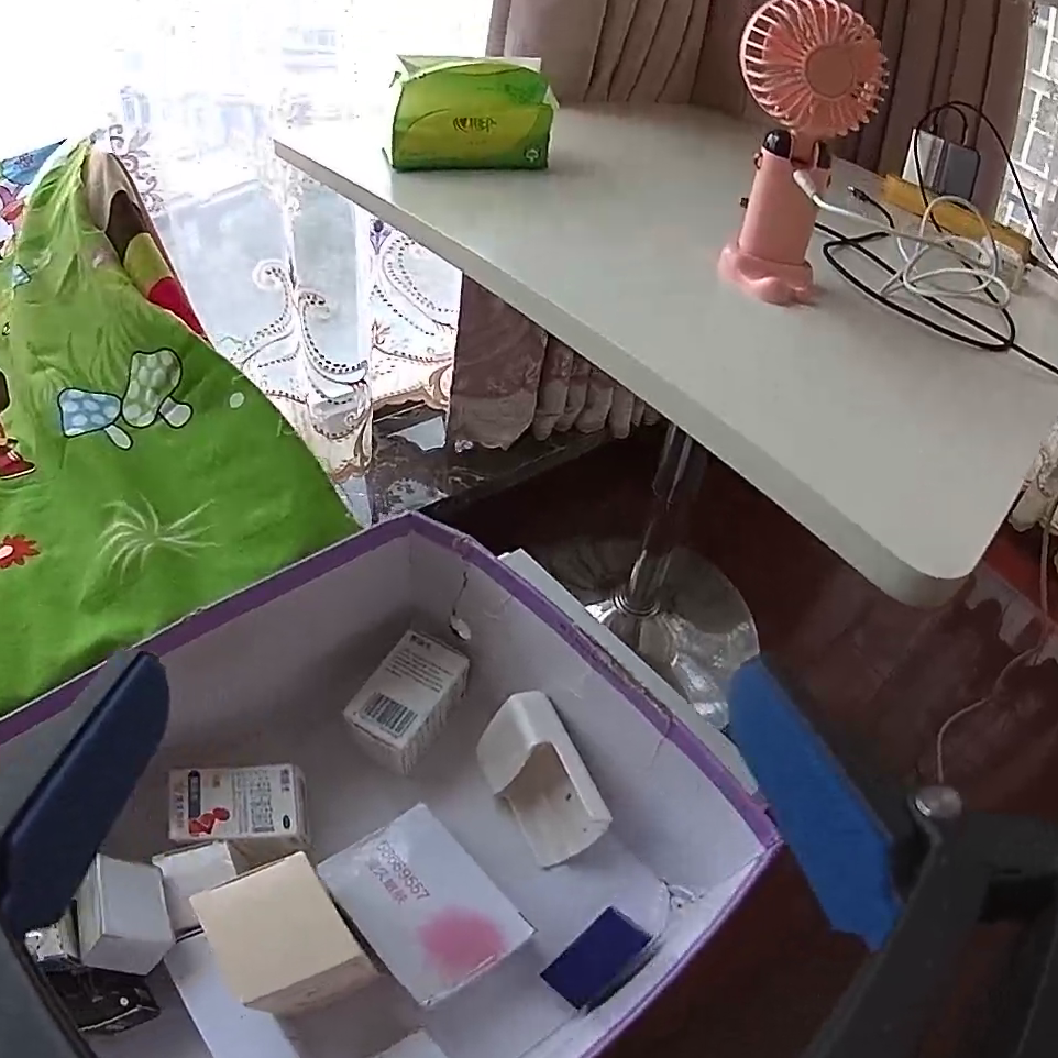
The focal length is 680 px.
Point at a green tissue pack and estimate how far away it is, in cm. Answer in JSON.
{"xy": [467, 112], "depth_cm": 48.9}
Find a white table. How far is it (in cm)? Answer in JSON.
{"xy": [661, 299], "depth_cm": 35.5}
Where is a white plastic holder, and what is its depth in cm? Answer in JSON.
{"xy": [544, 779], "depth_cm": 31.4}
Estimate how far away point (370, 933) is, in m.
0.248
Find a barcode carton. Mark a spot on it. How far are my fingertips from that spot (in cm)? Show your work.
Where the fingertips would meet: at (457, 642), depth ≈ 12.9 cm
Barcode carton: at (405, 695), depth ≈ 34.2 cm
Forward = object depth - fingertip depth = 34.2 - 12.9 = 21.3 cm
Right of the fingertips ≈ -2.6 cm
Down from the fingertips ≈ 9.0 cm
Straight-line distance = sqrt(forward^2 + right^2 + down^2) = sqrt(21.3^2 + (-2.6)^2 + 9.0^2) = 23.3 cm
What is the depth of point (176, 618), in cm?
29.6
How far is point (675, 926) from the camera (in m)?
0.260
